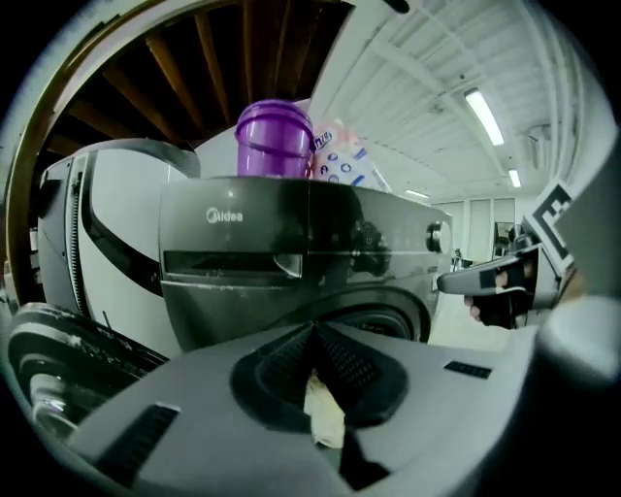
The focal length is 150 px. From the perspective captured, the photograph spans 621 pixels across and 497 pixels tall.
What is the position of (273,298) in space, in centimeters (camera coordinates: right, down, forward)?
(-4.6, 5.9, 17.3)

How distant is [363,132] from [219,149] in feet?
7.567

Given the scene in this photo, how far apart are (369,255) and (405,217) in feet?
0.316

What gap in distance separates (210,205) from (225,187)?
0.028 m

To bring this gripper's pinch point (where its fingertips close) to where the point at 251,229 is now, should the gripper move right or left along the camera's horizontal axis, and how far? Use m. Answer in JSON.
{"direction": "left", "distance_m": 0.076}

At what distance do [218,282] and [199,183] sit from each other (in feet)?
0.412

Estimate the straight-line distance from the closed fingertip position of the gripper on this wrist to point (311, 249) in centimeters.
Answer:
8.7

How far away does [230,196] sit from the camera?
154 mm

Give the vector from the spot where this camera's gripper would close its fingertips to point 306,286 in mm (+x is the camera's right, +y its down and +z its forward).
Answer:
(-13, -9, 71)

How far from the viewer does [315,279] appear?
0.182 m

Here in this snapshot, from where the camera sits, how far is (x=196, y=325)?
15.7cm

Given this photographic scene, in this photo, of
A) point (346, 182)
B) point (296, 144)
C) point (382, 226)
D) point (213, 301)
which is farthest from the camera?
point (346, 182)

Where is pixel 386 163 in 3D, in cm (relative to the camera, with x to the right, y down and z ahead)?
(184.7, -212.4, 298.9)

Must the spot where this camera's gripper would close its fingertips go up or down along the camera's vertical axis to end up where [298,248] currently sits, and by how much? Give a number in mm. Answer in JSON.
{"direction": "up", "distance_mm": 56}

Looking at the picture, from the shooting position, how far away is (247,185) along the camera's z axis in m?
0.157

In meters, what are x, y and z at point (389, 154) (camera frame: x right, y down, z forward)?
(1.712, -2.086, 2.594)

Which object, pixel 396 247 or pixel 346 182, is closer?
pixel 396 247

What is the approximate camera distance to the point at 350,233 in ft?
0.614

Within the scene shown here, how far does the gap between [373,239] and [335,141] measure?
25.4 cm

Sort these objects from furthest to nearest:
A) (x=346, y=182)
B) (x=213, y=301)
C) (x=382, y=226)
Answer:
(x=346, y=182) → (x=382, y=226) → (x=213, y=301)

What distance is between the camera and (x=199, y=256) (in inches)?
6.11

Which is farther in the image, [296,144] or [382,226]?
[296,144]

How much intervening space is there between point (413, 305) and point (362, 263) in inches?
6.68

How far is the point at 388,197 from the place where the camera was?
7.90 inches

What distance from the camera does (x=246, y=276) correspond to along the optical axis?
0.168 meters

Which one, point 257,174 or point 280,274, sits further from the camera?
point 257,174

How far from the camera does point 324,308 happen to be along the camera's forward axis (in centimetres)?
19.4
